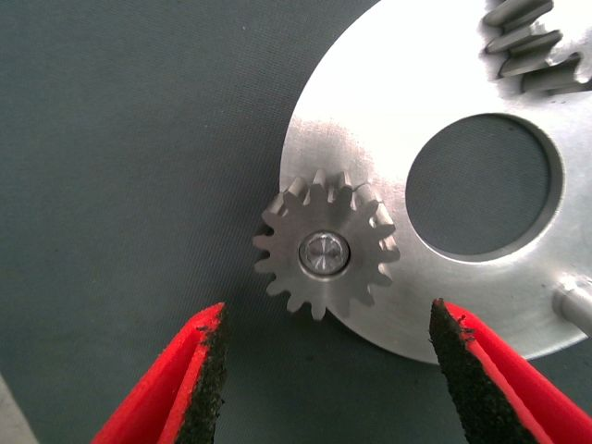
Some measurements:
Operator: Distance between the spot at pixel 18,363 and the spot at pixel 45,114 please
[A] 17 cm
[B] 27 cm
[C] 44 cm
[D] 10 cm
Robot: D
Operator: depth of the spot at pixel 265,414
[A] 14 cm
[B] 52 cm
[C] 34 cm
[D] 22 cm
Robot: A
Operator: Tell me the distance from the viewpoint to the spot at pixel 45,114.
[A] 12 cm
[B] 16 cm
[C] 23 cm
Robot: A
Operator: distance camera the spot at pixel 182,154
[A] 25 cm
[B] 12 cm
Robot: B
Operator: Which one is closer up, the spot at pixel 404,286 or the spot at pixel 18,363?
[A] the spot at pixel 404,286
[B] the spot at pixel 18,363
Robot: A
